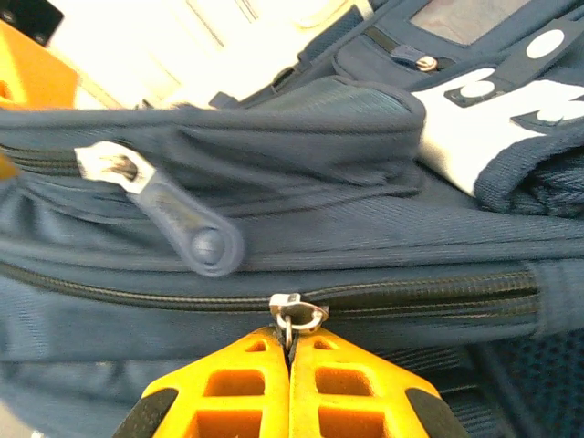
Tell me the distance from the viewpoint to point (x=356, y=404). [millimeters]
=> 59
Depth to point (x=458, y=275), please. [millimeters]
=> 94
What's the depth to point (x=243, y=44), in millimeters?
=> 537
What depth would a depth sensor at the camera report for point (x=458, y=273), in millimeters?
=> 94
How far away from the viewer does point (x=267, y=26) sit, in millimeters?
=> 523
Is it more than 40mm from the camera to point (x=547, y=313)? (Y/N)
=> Y
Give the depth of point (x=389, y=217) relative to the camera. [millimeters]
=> 99
